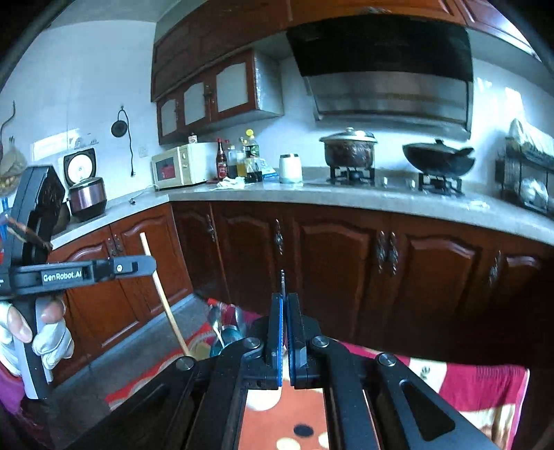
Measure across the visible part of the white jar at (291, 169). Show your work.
Real size: about 10.3 cm
Opposite edges: (278, 170), (302, 169)
Size in the image = sqrt((302 - 278)^2 + (170 - 169)^2) = 24 px
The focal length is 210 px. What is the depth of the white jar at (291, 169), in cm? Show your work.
Depth = focal length * real size / size in the image = 210 * 10.3 / 24 = 90.1 cm
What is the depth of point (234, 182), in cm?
103.2
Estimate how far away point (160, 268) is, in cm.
119.8
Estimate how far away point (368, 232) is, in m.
0.66
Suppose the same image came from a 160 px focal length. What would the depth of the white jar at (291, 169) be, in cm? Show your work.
Depth = focal length * real size / size in the image = 160 * 10.3 / 24 = 68.7 cm
